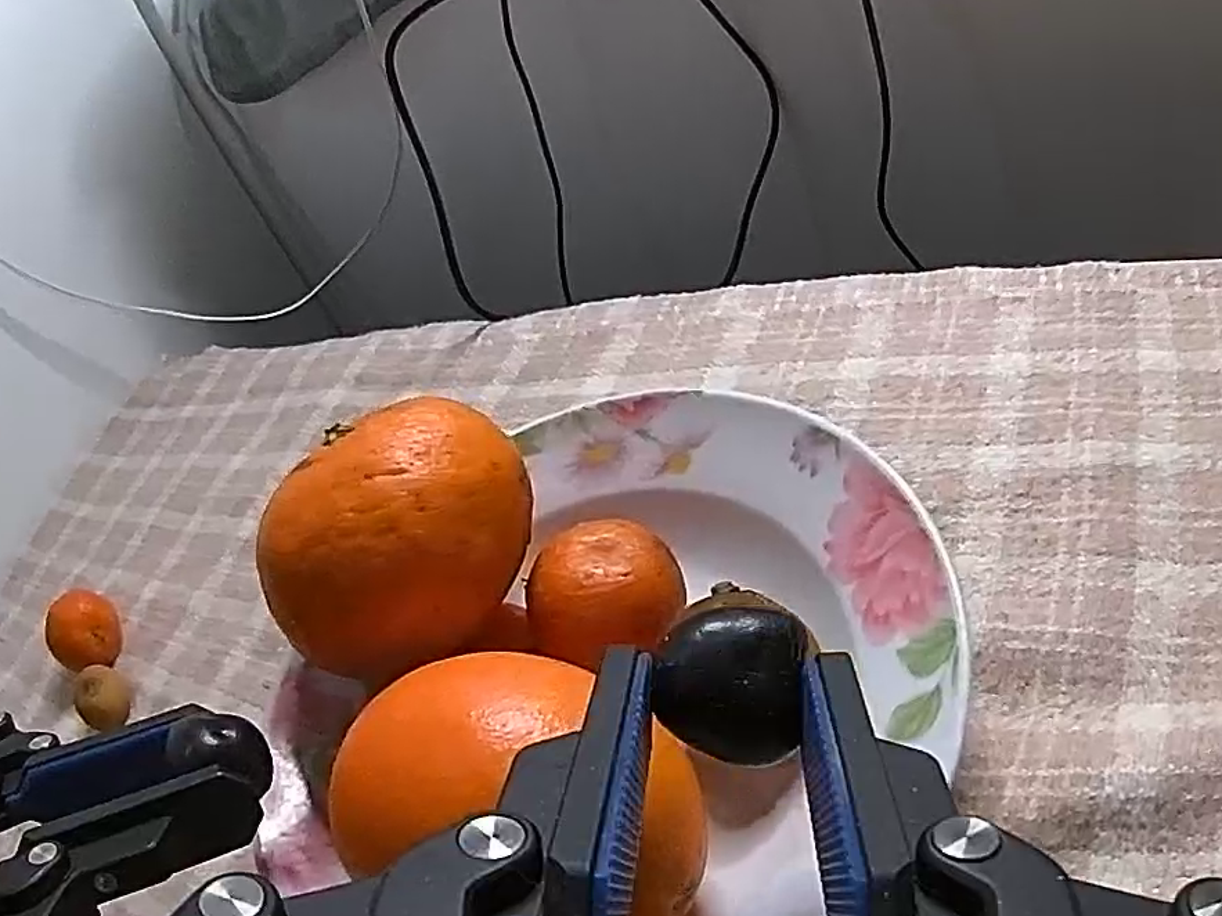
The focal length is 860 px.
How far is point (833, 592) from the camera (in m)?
0.192
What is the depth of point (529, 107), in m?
0.449
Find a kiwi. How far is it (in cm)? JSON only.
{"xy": [100, 691], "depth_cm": 26.5}
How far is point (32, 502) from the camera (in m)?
0.433
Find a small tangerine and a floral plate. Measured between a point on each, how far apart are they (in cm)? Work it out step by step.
Small tangerine: at (605, 591), depth ≈ 19.4 cm
Floral plate: at (849, 473), depth ≈ 19.9 cm
Difference in the image plane ≈ 6.3 cm
Depth difference = 19.9 - 19.4 = 0.5 cm
Total distance = √(difference in the image plane² + depth difference²) = √(6.3² + 0.5²) = 6.3 cm
